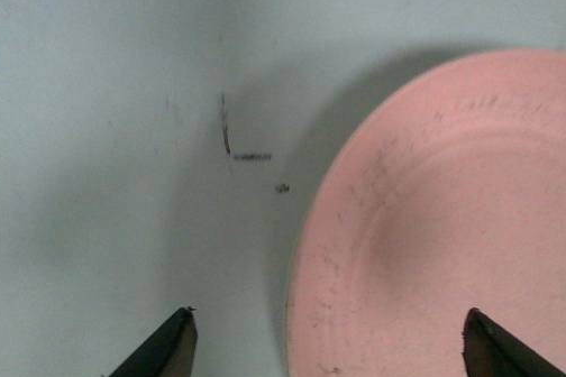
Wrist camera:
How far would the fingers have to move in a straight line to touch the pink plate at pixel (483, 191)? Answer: 5.1 inches.
